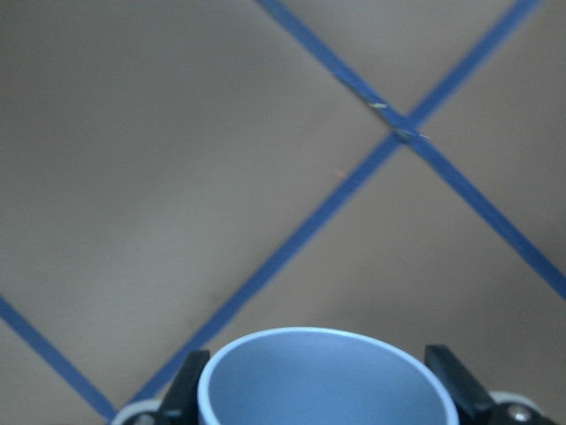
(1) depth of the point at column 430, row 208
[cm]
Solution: 24.3
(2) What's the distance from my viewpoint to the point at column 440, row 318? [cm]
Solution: 24.5
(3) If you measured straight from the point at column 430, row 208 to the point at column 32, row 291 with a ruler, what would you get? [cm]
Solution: 24.1
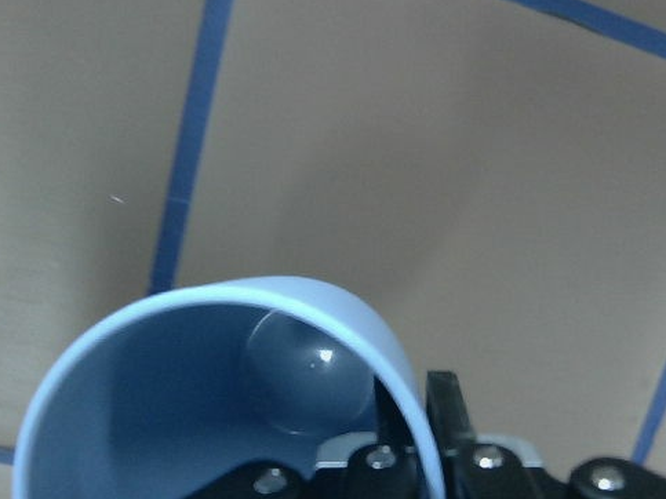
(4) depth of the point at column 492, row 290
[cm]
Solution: 27.4
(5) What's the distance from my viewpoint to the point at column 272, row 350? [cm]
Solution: 21.8
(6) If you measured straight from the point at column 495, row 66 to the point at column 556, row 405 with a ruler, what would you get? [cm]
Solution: 15.7
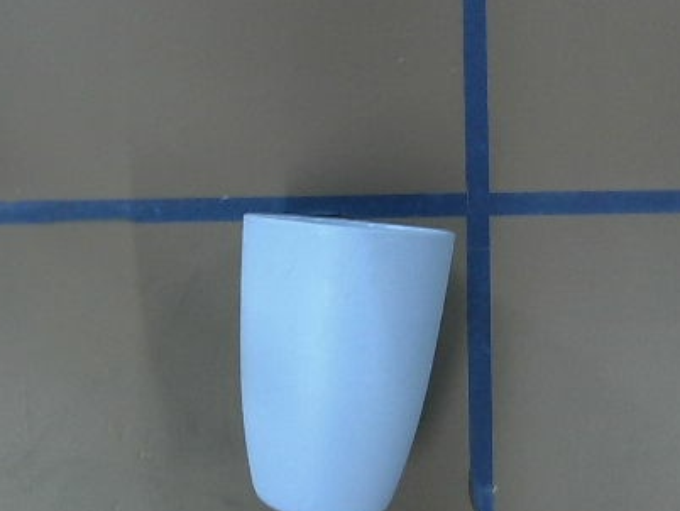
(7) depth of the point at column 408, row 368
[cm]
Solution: 27.8
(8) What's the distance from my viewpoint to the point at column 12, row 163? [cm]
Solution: 32.0
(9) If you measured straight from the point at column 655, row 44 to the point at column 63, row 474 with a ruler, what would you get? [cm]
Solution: 31.1
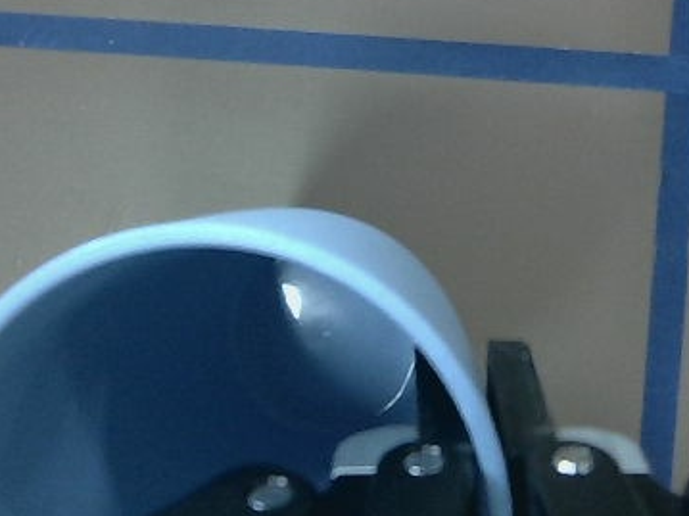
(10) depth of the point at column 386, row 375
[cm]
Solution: 22.2
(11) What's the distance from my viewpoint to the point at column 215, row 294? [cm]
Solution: 21.0
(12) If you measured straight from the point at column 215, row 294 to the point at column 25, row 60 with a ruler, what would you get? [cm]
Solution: 9.8
